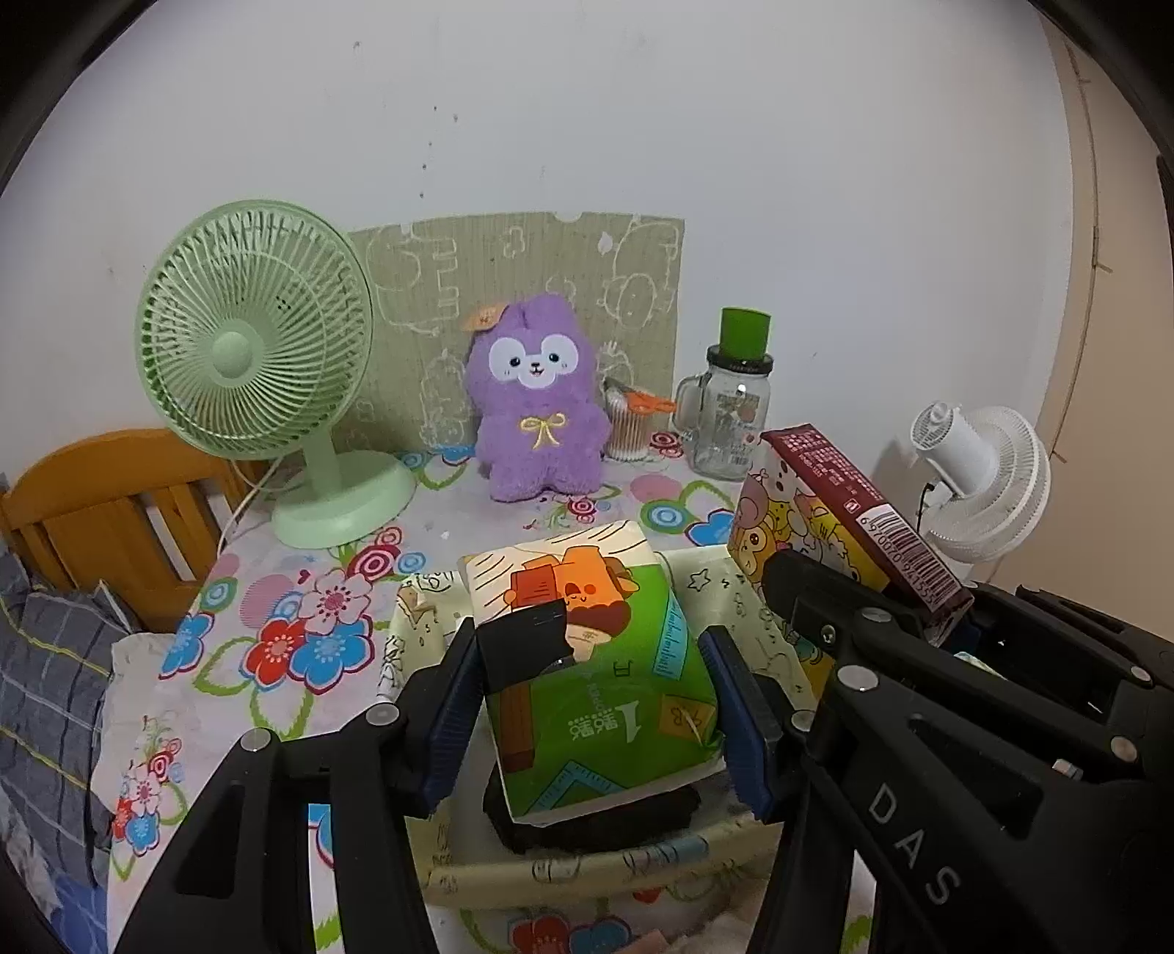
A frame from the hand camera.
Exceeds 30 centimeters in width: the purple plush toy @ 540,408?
Nope.

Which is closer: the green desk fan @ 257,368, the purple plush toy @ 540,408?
The green desk fan.

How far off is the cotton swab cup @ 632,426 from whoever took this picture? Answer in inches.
About 19.9 inches.

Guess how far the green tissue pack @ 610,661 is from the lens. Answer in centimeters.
About 9.8 centimeters.

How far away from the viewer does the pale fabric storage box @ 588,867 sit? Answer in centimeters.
About 11.0 centimeters.

